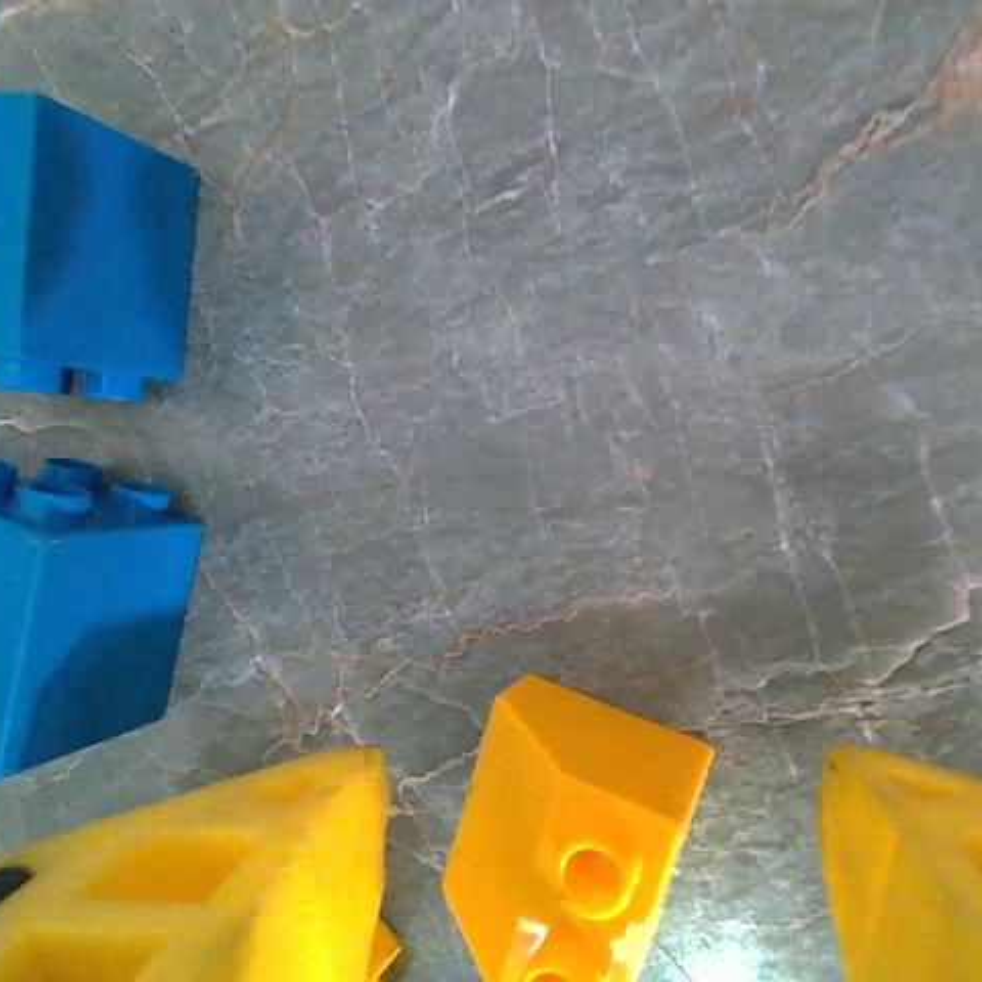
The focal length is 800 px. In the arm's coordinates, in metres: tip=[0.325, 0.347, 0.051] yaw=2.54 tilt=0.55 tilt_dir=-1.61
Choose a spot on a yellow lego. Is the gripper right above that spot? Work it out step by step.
Yellow lego: at (586, 788)
Spot straight below the gripper: (616, 771)
Error right in the picture ≈ -0.002 m
Error up in the picture ≈ -0.002 m
Picture right, in the arm's axes = (cos(yaw), sin(yaw)) = (cos(2.54), sin(2.54)) = (-0.824, 0.566)
Picture up, in the arm's axes = (-sin(yaw), cos(yaw)) = (-0.566, -0.824)
Move = error right * picture right + error up * picture up = -0.002 * (-0.824, 0.566) + (-0.002) * (-0.566, -0.824) = (0.003, 0.001) m
Target = tip + move = (0.325, 0.347) + (0.003, 0.001) = (0.328, 0.348) m
Length of the move = sqrt(0.003^2 + 0.001^2) = 0.003 m
Lined up (within 0.02 m)? 0.003 < 0.02, so yes
